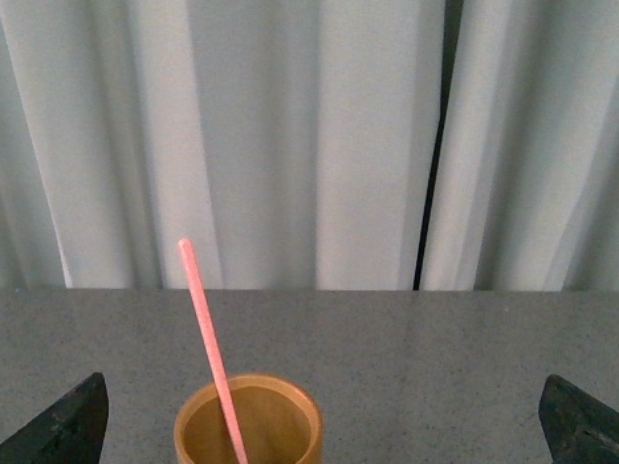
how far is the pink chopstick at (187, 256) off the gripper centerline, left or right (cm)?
left 5.6 cm
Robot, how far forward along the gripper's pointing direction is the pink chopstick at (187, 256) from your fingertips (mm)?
around 192 mm
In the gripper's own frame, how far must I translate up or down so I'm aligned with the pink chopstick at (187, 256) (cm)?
down 7.6 cm
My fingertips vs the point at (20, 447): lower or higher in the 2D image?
higher
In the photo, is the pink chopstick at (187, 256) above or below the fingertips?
above
